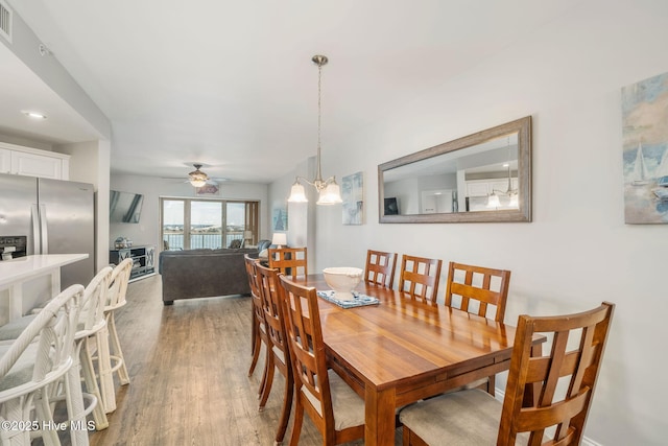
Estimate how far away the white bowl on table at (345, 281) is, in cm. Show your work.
Edge pixels: (322, 274), (363, 274)
Actual size ≈ 27.8 cm
Size in the image = 363 - 322 = 41 px
Focal length ≈ 300 px
Distance = focal length · actual size / size in the image = 300 · 27.8 / 41 = 203.4 cm
